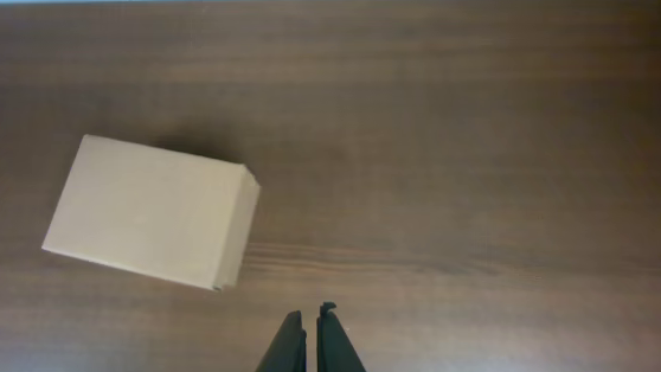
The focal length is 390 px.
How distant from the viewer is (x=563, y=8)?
0.609 m

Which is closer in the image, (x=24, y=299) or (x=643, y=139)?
(x=24, y=299)

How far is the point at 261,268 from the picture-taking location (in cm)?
49.6

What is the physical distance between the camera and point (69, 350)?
465 millimetres

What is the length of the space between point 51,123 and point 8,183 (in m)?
0.103

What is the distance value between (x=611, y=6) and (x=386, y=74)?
36.9 centimetres

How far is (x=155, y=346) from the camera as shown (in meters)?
0.468

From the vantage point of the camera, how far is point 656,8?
2.000 feet

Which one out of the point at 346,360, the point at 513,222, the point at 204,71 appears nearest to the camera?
the point at 346,360

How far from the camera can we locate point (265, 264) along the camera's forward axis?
49.7 centimetres

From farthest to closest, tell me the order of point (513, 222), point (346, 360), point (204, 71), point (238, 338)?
point (204, 71)
point (513, 222)
point (238, 338)
point (346, 360)

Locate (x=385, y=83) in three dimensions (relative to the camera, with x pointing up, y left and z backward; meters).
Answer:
(0.151, -0.080, -0.572)

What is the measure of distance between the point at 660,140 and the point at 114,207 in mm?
712

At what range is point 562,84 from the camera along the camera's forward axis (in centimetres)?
57.3

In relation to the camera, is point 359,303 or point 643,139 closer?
point 359,303

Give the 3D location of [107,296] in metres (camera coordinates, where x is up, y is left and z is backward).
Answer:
(-0.145, 0.291, -0.484)

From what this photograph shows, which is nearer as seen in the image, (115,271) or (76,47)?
(115,271)

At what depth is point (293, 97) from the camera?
565mm

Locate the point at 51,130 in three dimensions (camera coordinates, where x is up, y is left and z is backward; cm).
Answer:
(8.2, 41.5, -54.9)

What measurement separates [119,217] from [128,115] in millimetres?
217

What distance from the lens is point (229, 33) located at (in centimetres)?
59.6

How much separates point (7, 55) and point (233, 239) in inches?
20.11

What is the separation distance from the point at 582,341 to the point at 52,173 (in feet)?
2.415
